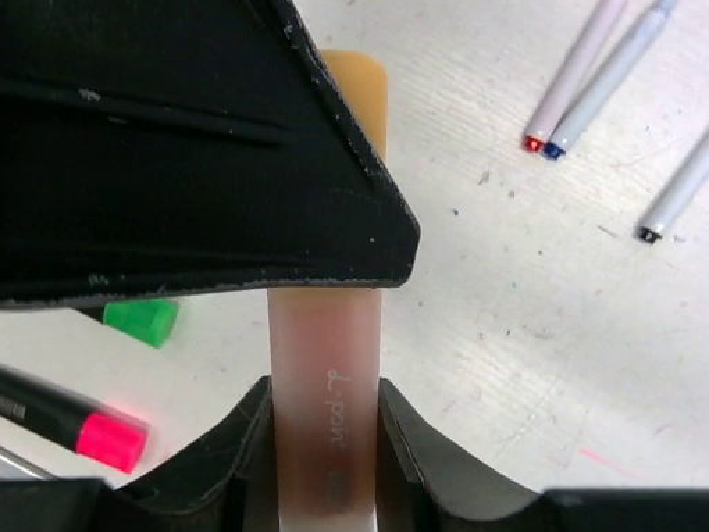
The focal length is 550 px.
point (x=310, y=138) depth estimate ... 8.2cm
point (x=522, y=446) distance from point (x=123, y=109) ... 27.0cm
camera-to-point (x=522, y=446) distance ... 28.2cm
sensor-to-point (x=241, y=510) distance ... 8.1cm
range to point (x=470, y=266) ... 26.8cm
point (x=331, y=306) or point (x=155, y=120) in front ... point (x=155, y=120)
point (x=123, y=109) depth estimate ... 6.4cm
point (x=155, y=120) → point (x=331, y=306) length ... 5.2cm
